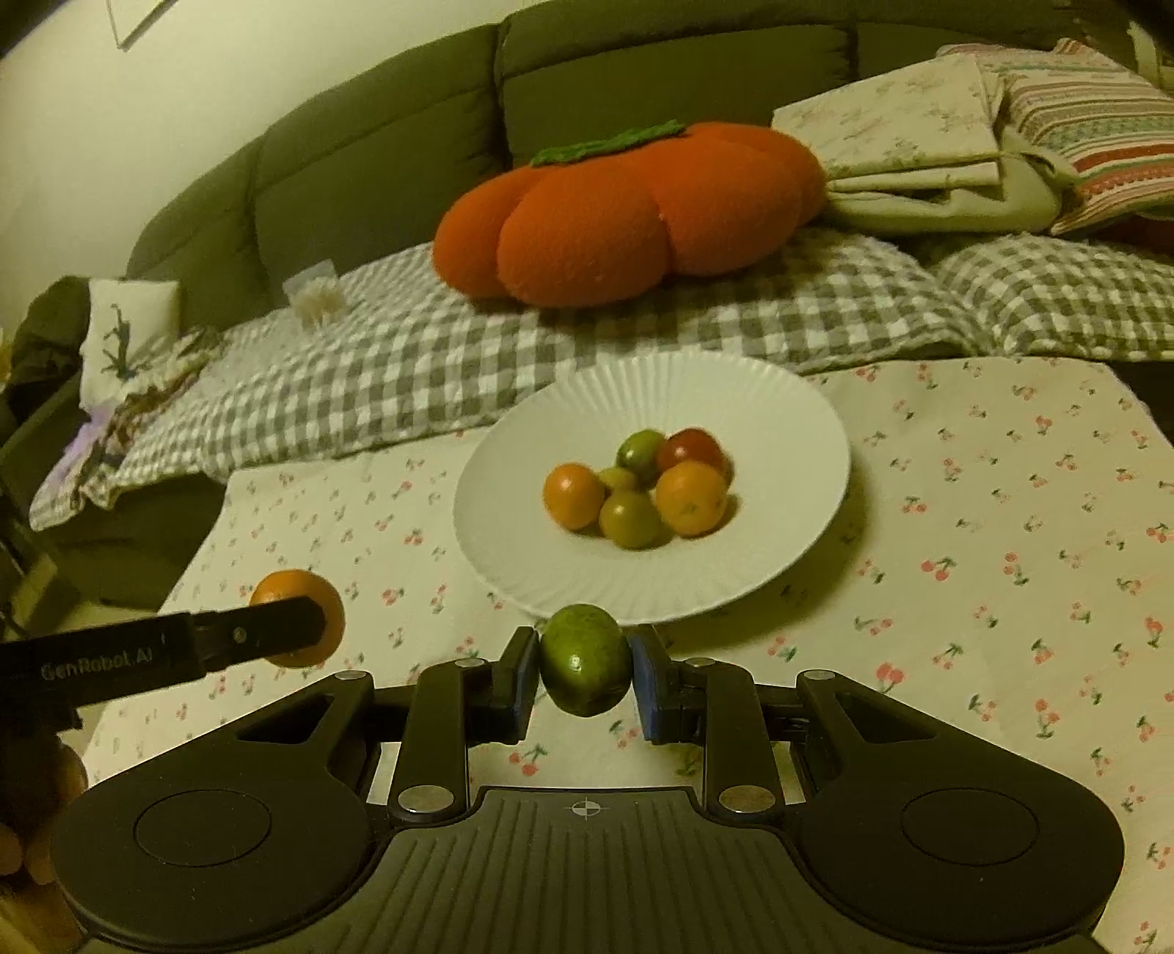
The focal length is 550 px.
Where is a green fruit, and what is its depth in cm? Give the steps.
Position in the image: (585, 659)
Endpoints: (583, 604), (588, 717)
Size in pixels = √((588 - 583)² + (717 - 604)²) = 113 px
Real size ≈ 2.7 cm
Depth = focal length × real size / size in pixels = 550 × 2.7 / 113 = 13.1 cm
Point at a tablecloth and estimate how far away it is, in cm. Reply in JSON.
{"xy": [991, 529], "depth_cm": 22.5}
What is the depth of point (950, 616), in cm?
20.1
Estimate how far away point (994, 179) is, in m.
0.327
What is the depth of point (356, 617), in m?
0.306
